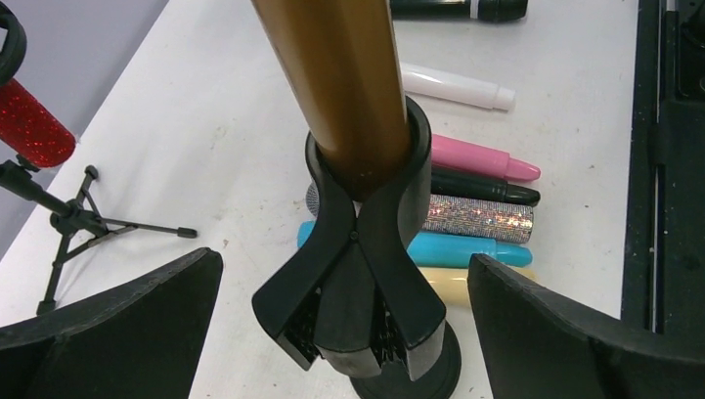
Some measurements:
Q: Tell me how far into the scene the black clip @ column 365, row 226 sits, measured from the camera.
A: 12.5 centimetres.
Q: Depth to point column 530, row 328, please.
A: 9.3 centimetres.
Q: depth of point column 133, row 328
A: 9.2 centimetres.
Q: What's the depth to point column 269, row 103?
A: 57.8 centimetres.
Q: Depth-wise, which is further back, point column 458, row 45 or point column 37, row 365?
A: Point column 458, row 45.
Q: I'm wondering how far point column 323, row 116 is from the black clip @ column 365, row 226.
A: 3.4 centimetres.
